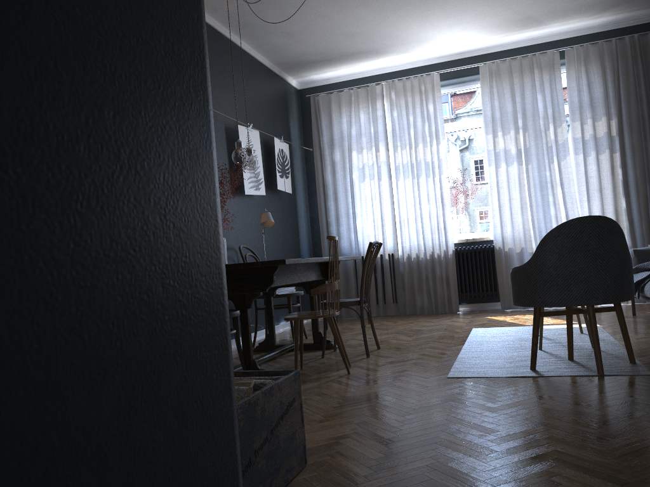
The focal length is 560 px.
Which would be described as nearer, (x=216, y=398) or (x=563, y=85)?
(x=216, y=398)

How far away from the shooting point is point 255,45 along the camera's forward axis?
582cm

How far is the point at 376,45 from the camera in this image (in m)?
6.12

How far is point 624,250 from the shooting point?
290cm

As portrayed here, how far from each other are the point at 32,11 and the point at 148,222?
39 centimetres

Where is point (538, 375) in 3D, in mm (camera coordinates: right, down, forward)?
(1115, 644, 2937)

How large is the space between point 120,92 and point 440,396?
7.02ft

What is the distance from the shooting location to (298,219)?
6.84 m

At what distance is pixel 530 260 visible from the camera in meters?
3.00

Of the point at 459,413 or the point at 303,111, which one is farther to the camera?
the point at 303,111

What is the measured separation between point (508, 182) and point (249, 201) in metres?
2.85

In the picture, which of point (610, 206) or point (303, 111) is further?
point (303, 111)

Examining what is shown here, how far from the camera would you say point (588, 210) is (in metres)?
5.95

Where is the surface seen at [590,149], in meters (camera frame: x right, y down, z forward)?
(2.80, -1.08, 5.95)

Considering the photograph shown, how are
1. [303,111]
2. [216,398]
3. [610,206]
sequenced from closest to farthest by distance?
[216,398] < [610,206] < [303,111]

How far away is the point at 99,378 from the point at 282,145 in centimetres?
552

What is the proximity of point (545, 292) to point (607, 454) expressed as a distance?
4.16 ft

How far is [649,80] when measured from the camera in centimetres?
582

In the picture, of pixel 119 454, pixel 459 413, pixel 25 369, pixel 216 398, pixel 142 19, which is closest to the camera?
pixel 25 369

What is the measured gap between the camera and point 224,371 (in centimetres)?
129

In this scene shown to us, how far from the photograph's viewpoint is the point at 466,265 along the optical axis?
6.42 metres

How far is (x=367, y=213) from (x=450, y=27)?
223 cm

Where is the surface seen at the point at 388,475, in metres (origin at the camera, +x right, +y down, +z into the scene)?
(0.20, 0.70, 1.76)
